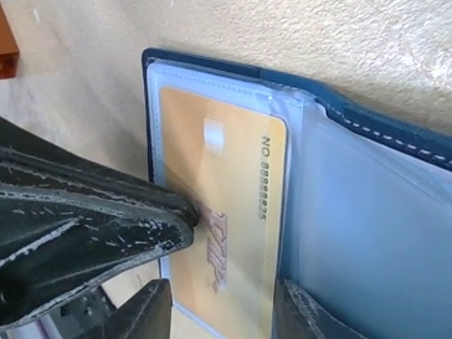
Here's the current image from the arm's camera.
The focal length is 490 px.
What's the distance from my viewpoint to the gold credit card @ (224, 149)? 14.5 centimetres
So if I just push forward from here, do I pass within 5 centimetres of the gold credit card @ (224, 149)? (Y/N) Y
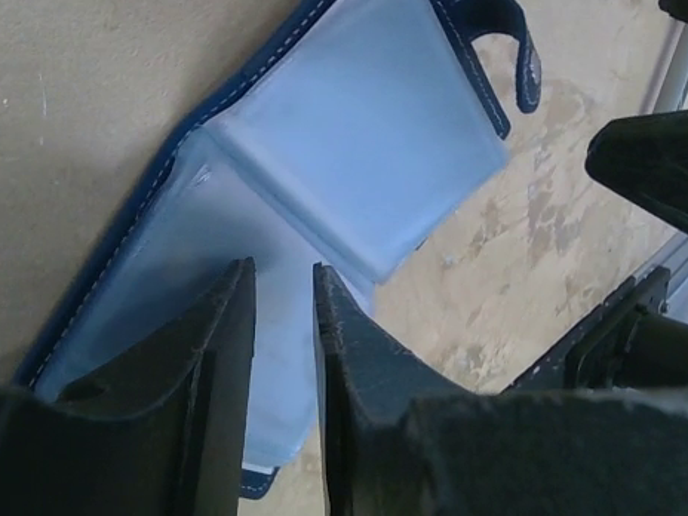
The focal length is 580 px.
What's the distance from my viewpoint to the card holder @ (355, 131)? 15.5 centimetres
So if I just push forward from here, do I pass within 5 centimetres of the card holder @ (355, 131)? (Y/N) Y
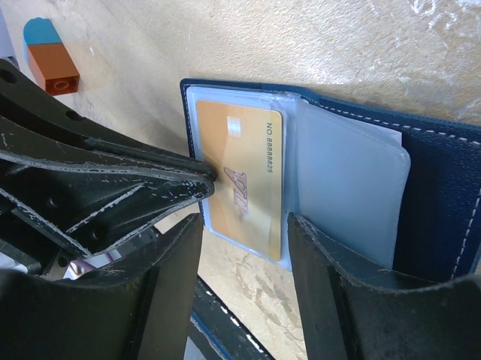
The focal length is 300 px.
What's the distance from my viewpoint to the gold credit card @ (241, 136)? 14.5 centimetres
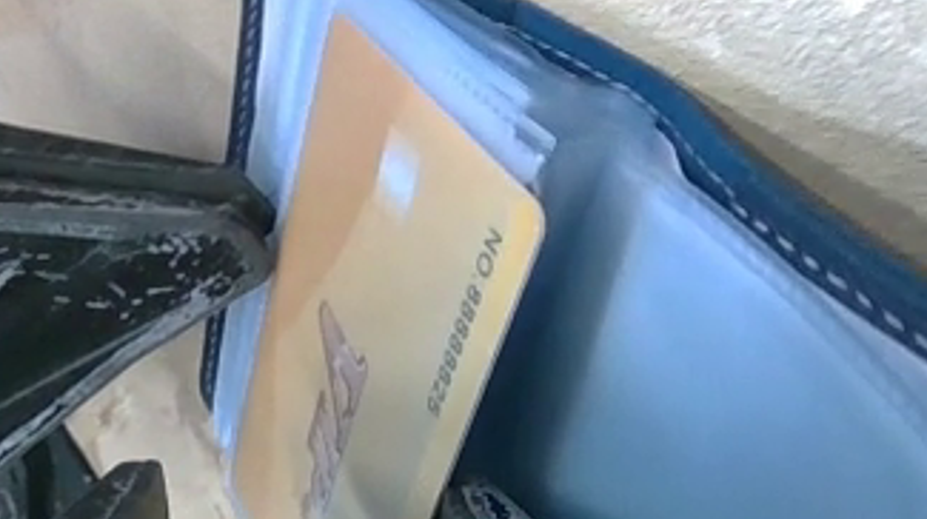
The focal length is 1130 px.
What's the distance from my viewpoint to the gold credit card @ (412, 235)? 13.3 centimetres
